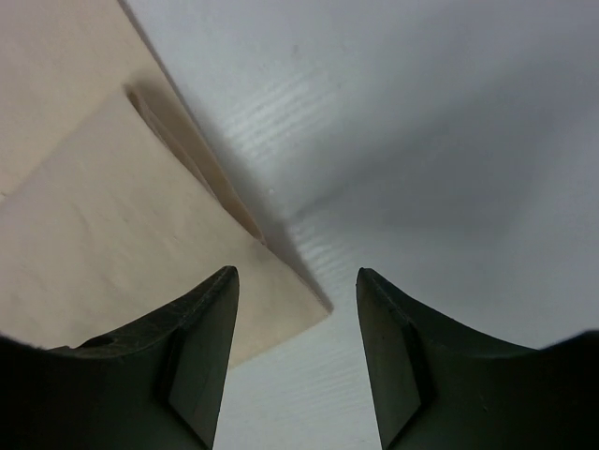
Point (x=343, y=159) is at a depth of 16.1 cm.
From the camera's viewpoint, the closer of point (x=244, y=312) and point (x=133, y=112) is point (x=133, y=112).
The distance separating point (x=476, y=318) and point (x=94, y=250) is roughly 20.0 cm.
